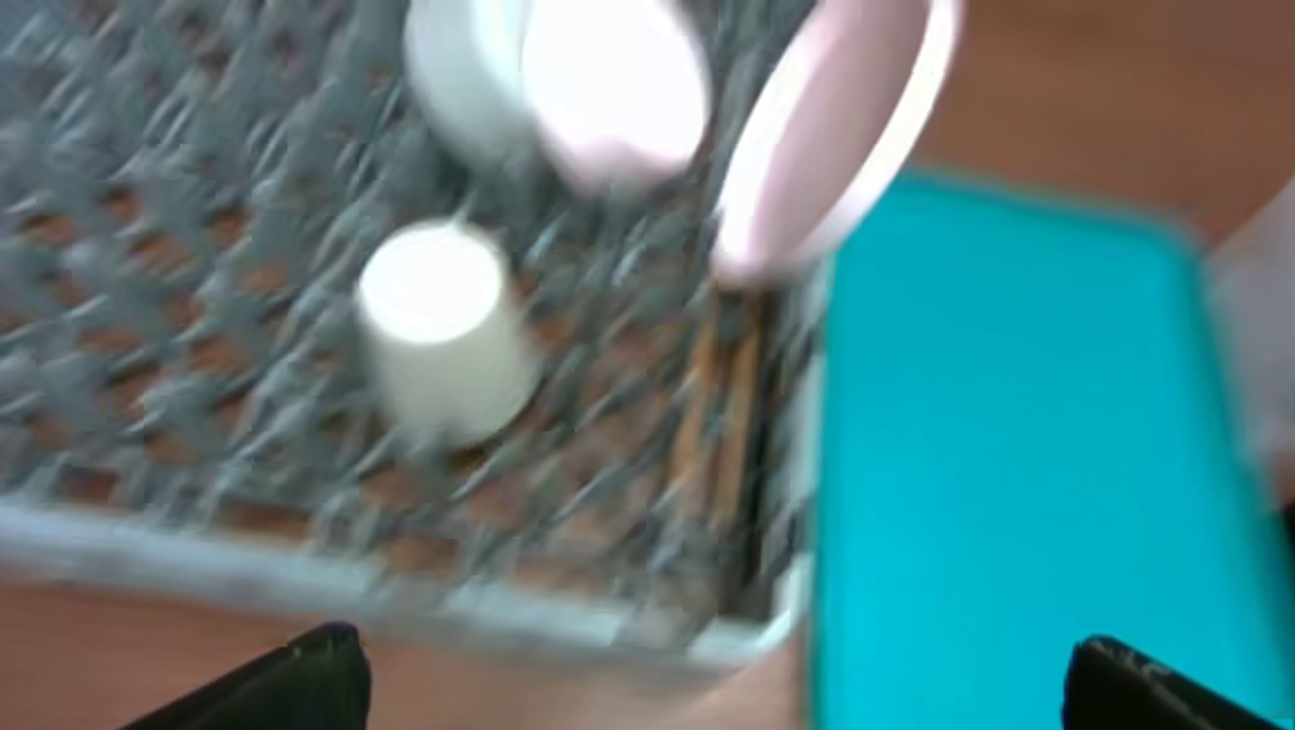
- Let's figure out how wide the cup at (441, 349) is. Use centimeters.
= 6.7
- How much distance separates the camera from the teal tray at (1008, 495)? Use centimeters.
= 45.4
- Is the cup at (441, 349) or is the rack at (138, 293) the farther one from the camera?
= rack
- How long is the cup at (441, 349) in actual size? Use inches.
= 4.3
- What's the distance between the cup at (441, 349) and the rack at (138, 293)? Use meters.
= 0.213
